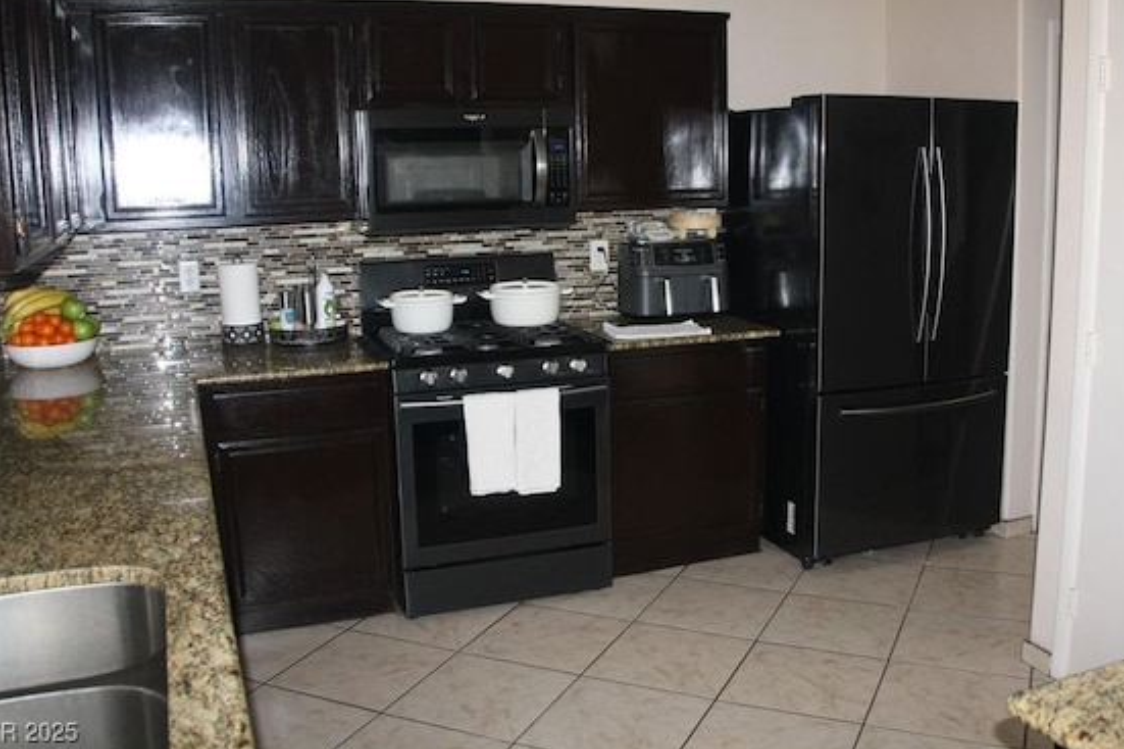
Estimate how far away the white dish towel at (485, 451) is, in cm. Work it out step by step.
Opposite edges: (489, 393), (496, 494)
Real span ≈ 33.8 cm
Span in pixels = sqrt((496 - 489)^2 + (494 - 393)^2) = 101 px
Focal length ≈ 1080 px
Distance from the camera = focal length * real span / span in pixels = 1080 * 33.8 / 101 = 361.4 cm
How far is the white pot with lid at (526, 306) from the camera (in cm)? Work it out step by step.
Opposite edges: (479, 294), (562, 294)
Real span ≈ 30.4 cm
Span in pixels = 562 - 479 = 83 px
Distance from the camera = focal length * real span / span in pixels = 1080 * 30.4 / 83 = 395.6 cm
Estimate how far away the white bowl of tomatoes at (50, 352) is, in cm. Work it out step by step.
Opposite edges: (4, 353), (96, 346)
Real span ≈ 28.8 cm
Span in pixels = sqrt((96 - 4)^2 + (353 - 346)^2) = 92 px
Distance from the camera = focal length * real span / span in pixels = 1080 * 28.8 / 92 = 338.1 cm
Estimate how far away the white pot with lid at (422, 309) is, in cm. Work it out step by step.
Opposite edges: (378, 302), (464, 302)
Real span ≈ 30.4 cm
Span in pixels = 464 - 378 = 86 px
Distance from the camera = focal length * real span / span in pixels = 1080 * 30.4 / 86 = 381.8 cm
